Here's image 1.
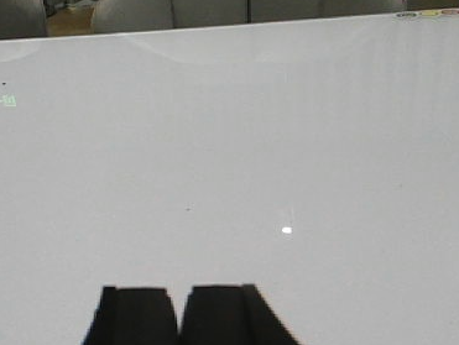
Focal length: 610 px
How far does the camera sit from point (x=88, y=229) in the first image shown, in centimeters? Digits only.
44.1
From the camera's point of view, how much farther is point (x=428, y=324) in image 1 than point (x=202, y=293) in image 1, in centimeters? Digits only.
24.0
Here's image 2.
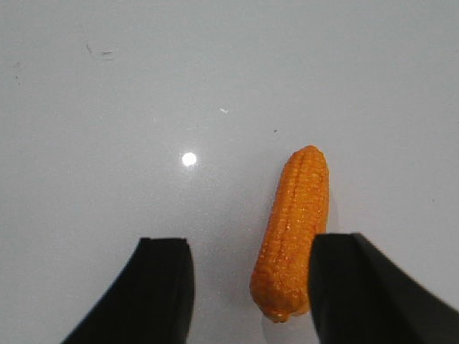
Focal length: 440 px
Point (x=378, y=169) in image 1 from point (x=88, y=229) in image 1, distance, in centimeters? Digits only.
23.3
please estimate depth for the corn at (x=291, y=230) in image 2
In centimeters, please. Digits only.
30.1
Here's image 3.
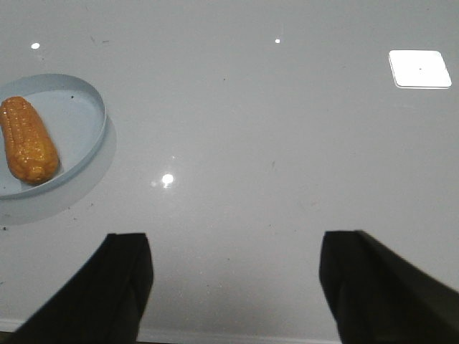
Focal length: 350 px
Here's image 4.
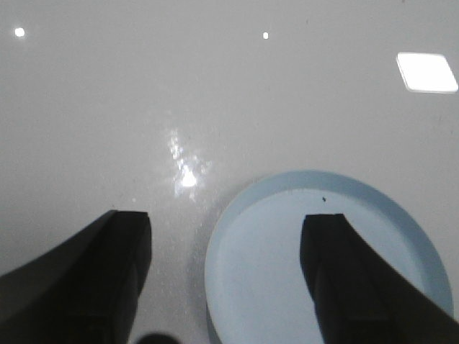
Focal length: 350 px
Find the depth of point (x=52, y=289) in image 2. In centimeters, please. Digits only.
33.6
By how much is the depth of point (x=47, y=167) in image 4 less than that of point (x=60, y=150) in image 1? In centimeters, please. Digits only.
22.1
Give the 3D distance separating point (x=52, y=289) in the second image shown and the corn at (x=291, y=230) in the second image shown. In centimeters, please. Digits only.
18.3
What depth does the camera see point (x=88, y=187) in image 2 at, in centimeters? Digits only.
37.6
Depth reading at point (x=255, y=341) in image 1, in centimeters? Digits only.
9.7
